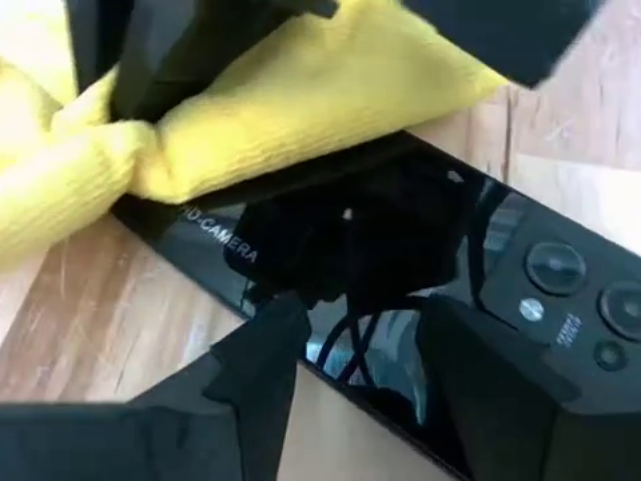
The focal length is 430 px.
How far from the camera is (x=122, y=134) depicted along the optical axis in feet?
0.380

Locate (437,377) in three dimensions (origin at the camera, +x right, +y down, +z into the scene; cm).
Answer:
(2.9, 3.4, 10.7)

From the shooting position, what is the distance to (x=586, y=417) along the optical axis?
5.2cm

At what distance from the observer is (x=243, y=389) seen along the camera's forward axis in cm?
6.2

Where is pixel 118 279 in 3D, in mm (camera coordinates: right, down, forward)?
(-62, 12, 134)

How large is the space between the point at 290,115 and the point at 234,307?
0.057 metres

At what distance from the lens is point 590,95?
0.133m

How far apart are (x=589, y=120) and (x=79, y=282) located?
0.166 metres

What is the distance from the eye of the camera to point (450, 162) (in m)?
0.126

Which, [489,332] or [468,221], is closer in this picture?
[489,332]

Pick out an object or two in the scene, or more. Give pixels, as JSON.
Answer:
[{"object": "flat black glass smartphone", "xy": [433, 254]}]

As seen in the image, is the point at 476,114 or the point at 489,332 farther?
the point at 476,114

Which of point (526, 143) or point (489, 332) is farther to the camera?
point (526, 143)

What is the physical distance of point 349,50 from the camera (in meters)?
0.126

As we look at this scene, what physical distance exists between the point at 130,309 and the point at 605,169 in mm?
149

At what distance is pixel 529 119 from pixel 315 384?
0.103m

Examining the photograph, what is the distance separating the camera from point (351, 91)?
0.409 ft

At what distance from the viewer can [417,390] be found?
0.106 meters
